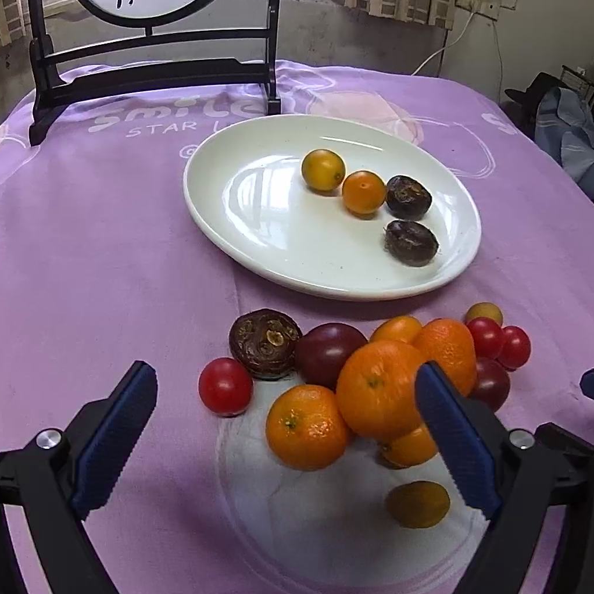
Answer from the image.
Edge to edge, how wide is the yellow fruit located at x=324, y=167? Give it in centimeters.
Roughly 3.8 centimeters.
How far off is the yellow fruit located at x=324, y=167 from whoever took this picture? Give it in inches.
Roughly 11.6 inches.
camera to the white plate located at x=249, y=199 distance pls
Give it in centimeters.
Roughly 30.2 centimeters.
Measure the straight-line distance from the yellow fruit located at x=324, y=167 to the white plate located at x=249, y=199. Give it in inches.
Roughly 2.7 inches.
